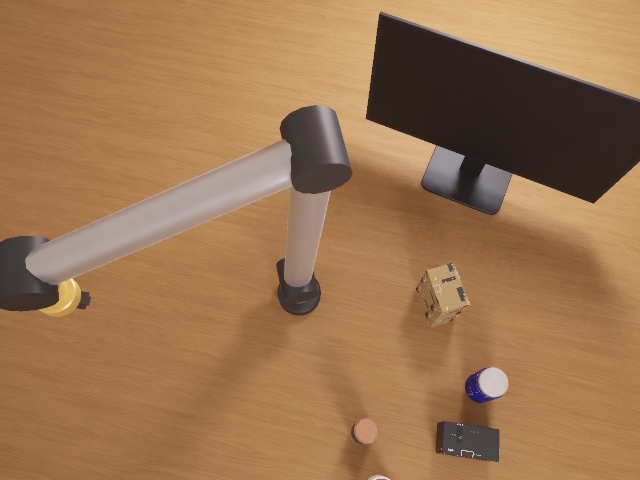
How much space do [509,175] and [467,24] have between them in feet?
1.733

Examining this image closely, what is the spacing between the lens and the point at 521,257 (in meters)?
1.432

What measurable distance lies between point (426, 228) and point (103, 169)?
89.6 cm

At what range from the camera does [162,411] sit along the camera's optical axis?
130.1 centimetres

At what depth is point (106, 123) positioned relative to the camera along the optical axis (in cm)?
158.3

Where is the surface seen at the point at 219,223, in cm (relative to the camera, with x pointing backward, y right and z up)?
(-147.0, -26.6, 4.4)

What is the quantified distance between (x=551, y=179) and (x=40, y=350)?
1317 mm

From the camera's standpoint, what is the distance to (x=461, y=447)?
1196 mm

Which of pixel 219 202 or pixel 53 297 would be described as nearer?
pixel 219 202

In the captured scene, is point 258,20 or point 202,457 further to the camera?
point 258,20

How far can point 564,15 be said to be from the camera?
5.621 ft

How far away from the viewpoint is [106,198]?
1.498 meters

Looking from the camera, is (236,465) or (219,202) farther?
(236,465)

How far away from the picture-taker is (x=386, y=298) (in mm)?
1395

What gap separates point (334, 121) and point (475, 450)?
2.707ft

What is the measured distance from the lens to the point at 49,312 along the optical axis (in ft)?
3.153

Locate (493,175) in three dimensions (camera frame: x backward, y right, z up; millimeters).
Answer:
(-1506, 471, 175)
